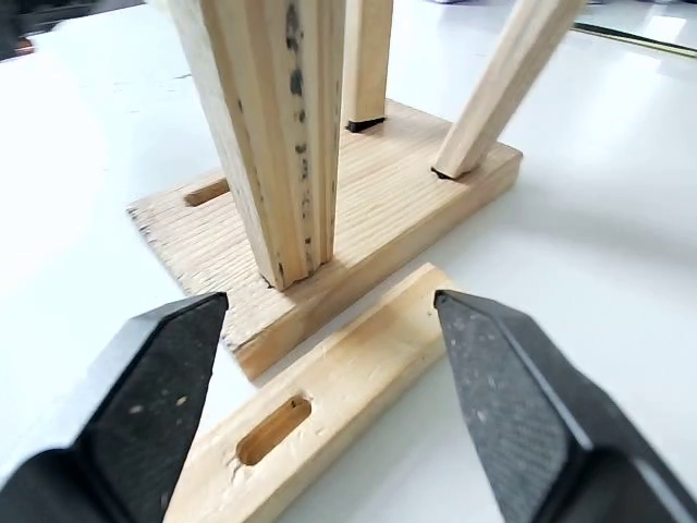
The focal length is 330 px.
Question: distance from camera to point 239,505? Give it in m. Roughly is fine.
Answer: I'd estimate 0.10 m.

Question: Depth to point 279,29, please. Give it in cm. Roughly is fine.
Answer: Its depth is about 9 cm.

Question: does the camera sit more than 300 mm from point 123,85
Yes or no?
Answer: yes

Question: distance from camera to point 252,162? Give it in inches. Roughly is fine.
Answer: I'd estimate 4 in.

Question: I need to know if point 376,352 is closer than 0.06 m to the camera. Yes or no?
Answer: no

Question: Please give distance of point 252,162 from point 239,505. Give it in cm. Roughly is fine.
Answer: ~11 cm

